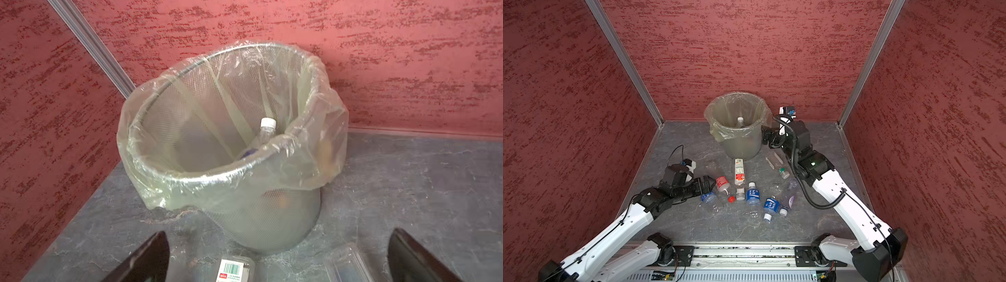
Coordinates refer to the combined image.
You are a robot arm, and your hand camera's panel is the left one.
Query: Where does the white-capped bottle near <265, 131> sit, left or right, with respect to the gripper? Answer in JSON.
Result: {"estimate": "left"}
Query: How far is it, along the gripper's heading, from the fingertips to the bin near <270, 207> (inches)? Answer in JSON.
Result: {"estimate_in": 6.8}
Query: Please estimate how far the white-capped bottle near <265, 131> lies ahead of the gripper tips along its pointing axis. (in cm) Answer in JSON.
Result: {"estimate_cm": 35.8}
